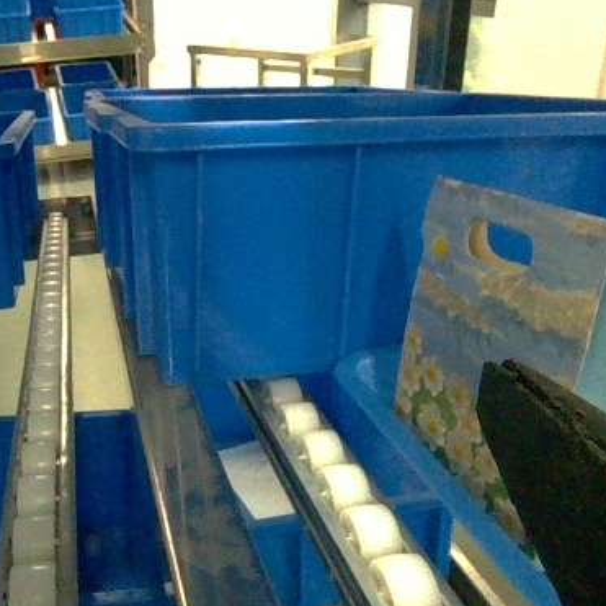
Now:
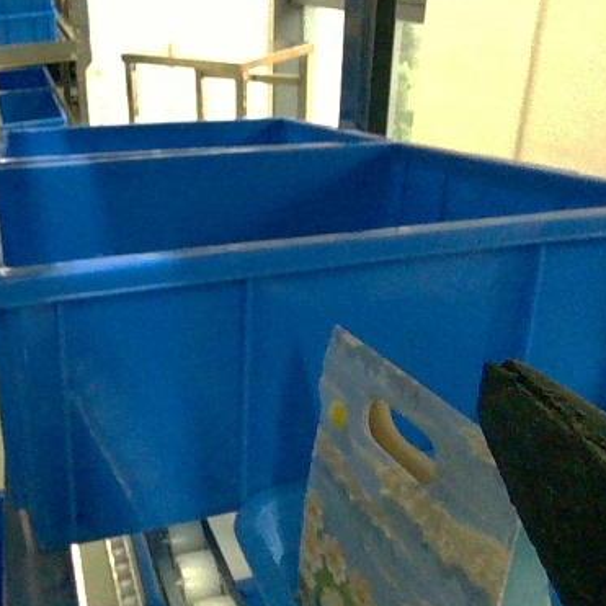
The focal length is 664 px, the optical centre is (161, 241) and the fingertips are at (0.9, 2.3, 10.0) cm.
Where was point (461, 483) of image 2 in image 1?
[556, 259]
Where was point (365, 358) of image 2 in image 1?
[466, 192]
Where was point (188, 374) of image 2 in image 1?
[302, 233]
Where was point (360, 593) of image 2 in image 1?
[456, 393]
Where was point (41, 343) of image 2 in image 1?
[182, 190]
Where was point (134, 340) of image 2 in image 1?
[259, 194]
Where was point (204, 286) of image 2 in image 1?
[321, 150]
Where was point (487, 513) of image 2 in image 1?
[580, 274]
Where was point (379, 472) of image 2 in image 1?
[479, 279]
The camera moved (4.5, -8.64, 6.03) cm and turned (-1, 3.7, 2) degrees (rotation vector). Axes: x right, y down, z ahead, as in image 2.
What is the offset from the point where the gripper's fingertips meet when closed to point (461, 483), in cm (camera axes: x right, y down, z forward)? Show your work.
Same point in image 1: (556, 259)
Lens distortion: small
With the camera's turn undone = (556, 259) rotated by (1, -3.7, -2) degrees = (500, 234)
Shift in y = 234 - 483 = -249 px
Pixels from centre = 234 - 241 = -7 px
Depth = (focal length * move down - pixels from centre * move ahead) / shift = (664 * (-8.64) - (-7) * 6.03) / (-249) = (-5736.96 - (-42.21)) / (-249) = -5694.75 / (-249) = 22.9 cm
Right of the camera: about 10.4 cm
Down from the camera: about 8.5 cm
Offset = (right, down, depth) - fingertips = (10.4, 8.5, 22.9) - (0.9, 2.3, 10.0) = (9.5, 6.2, 12.9) cm
If I closed now, would that point be between the fingertips? no
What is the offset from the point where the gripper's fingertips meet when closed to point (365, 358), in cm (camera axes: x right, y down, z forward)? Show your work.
Same point in image 1: (466, 192)
Lens distortion: small
With the camera's turn undone = (466, 192) rotated by (1, -3.7, -2) degrees = (414, 172)
Shift in y = 172 - 358 = -186 px
Pixels from centre = 172 - 241 = -69 px
Depth = (focal length * move down - pixels from centre * move ahead) / shift = (664 * (-8.64) - (-69) * 6.03) / (-186) = (-5736.96 - (-416.07)) / (-186) = -5320.89 / (-186) = 28.6 cm
Right of the camera = (x - centre x) * depth / focal length = (365 - 161) * 28.6 / 664 = 8.8 cm
Down from the camera = (y - centre y) * depth / focal length = (358 - 241) * 28.6 / 664 = 5.0 cm
Offset = (right, down, depth) - fingertips = (8.8, 5.0, 28.6) - (0.9, 2.3, 10.0) = (7.9, 2.7, 18.6) cm
If I closed now, would that point be between the fingertips? no
